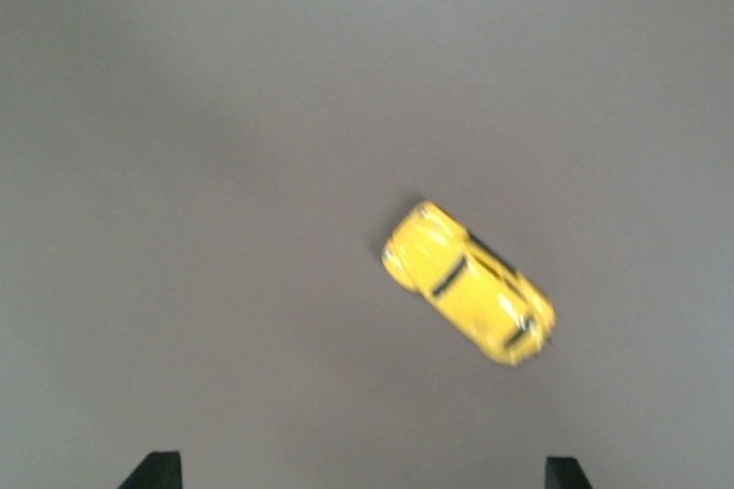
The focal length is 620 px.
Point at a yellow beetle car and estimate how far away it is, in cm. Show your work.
Pixel: (431, 256)
Endpoints: (397, 226), (543, 346)
Apparent span = sqrt((543 - 397)^2 + (346 - 226)^2) = 189 px
Actual span: about 10.5 cm
Distance = focal length * actual span / apparent span = 620 * 10.5 / 189 = 34.4 cm
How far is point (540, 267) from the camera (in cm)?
36.1
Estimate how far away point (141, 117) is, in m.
0.362
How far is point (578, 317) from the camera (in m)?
0.364
